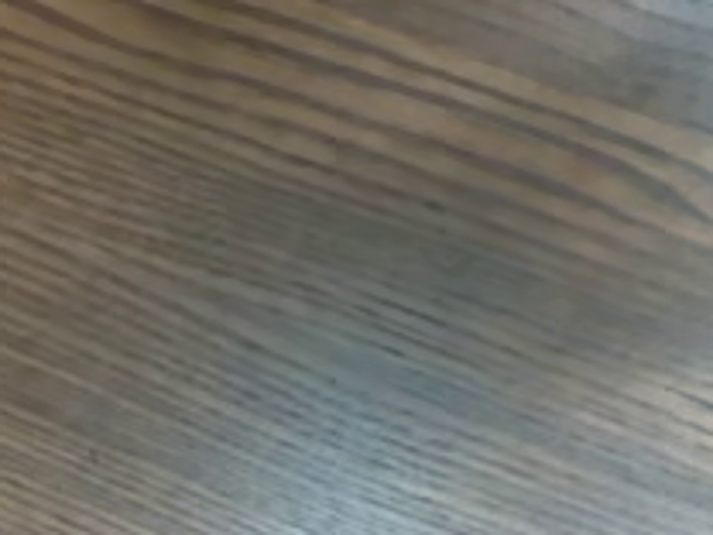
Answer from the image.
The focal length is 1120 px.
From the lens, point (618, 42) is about 22.5 cm away.
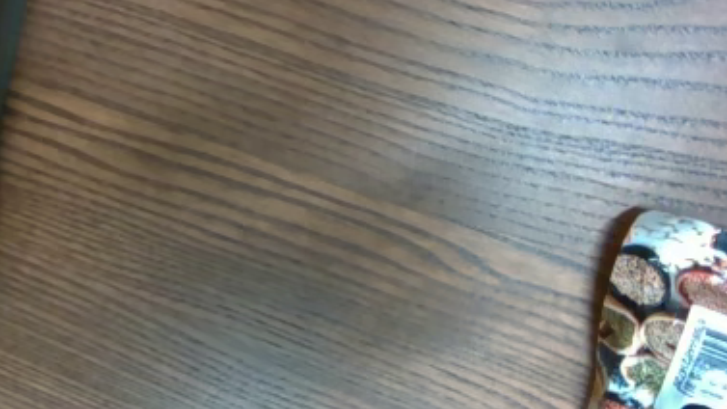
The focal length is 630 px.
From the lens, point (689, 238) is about 23.3 cm away.
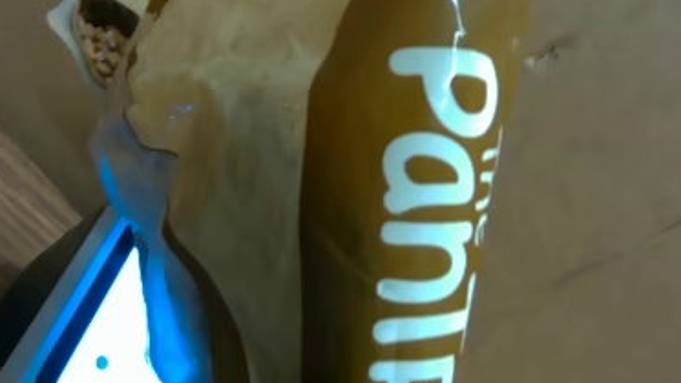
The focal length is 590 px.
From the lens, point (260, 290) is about 6.9 cm away.
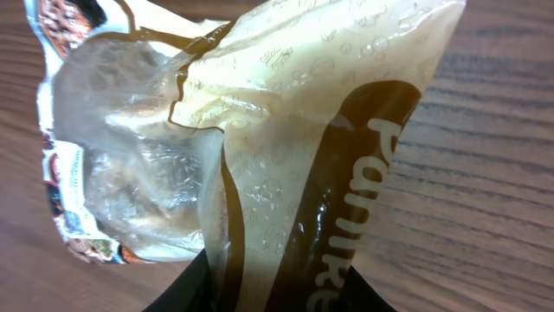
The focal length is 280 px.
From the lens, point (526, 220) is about 12.5 cm away.
